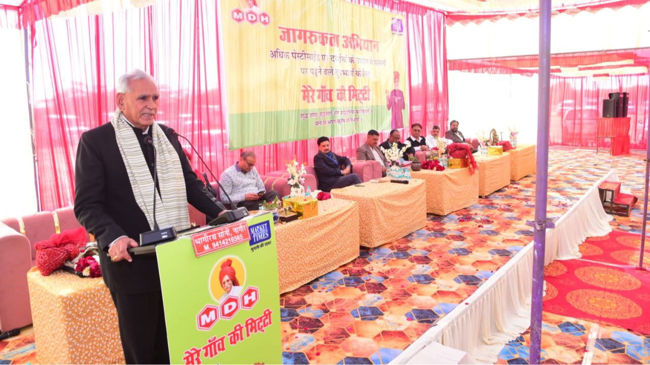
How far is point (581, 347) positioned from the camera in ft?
8.68

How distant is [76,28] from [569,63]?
21.8ft

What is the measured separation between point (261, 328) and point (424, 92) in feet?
23.9

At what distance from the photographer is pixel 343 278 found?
374 cm

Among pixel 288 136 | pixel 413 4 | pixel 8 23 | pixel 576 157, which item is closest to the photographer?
pixel 8 23

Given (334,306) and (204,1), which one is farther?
(204,1)

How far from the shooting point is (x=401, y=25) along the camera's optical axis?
23.6ft

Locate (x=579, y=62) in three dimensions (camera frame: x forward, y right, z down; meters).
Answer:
(6.60, 3.84, -1.82)

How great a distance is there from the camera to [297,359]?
251 centimetres

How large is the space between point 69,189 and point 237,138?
164 centimetres

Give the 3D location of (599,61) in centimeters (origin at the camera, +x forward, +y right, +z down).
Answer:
(641, 403, -178)

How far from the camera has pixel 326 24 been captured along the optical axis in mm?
5770

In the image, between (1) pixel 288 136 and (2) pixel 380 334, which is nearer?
(2) pixel 380 334

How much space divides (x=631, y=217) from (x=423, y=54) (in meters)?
4.33

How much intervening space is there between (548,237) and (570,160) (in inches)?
328

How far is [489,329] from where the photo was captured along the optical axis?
2.80 metres

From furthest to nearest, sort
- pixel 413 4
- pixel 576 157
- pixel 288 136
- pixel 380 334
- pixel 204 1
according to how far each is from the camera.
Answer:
1. pixel 576 157
2. pixel 413 4
3. pixel 288 136
4. pixel 204 1
5. pixel 380 334

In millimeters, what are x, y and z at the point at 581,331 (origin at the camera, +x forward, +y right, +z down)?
(2824, 1661, 968)

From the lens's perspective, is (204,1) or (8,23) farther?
(204,1)

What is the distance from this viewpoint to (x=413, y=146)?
7387 millimetres

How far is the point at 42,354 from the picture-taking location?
2365 millimetres

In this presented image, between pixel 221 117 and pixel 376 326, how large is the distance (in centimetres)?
284

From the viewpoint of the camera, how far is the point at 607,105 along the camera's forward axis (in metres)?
12.5
